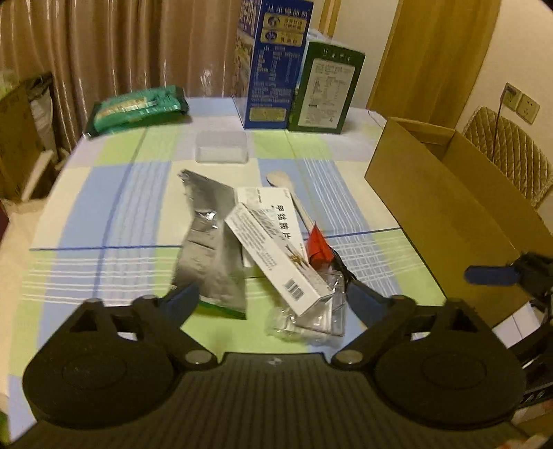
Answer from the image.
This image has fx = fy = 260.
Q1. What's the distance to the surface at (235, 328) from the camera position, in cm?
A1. about 24cm

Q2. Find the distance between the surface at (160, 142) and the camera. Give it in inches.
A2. about 17in

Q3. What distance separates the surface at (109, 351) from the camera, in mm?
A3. about 53mm

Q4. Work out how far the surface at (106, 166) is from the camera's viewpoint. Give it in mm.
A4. about 358mm

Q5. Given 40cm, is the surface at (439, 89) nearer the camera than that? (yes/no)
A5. no

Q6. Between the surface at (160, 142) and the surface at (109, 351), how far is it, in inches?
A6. about 17in

